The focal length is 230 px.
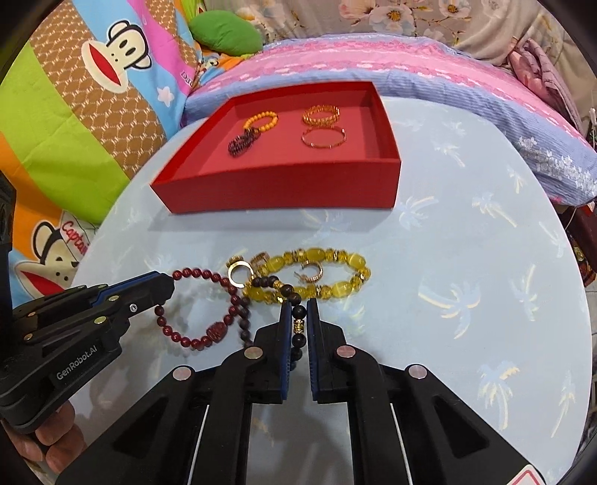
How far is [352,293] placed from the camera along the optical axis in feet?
0.505

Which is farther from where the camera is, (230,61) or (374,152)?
(230,61)

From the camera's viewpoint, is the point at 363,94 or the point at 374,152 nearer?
the point at 374,152

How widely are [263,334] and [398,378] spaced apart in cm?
5.5

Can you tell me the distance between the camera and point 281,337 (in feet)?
0.281

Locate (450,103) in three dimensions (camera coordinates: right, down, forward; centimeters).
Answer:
(29.7, -29.2, 31.3)

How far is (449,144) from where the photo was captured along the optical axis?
0.738 feet

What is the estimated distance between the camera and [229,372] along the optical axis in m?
0.063

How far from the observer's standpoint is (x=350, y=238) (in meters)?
0.178

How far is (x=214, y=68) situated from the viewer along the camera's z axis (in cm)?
54.4

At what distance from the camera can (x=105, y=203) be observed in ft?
0.990

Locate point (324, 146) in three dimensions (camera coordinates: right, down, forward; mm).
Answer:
(28, -123, 251)

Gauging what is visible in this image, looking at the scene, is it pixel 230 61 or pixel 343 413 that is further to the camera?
pixel 230 61

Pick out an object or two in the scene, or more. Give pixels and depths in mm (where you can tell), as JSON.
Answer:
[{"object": "black bead bracelet", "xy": [299, 328]}, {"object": "dark red bead bracelet", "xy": [202, 336]}, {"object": "red tray", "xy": [284, 187], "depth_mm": 182}, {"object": "yellow bead bracelet", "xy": [325, 274]}]

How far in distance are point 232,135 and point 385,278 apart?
1.019 ft

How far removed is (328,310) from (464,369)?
10.4cm

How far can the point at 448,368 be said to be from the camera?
111 millimetres

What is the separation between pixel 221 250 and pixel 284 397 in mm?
155
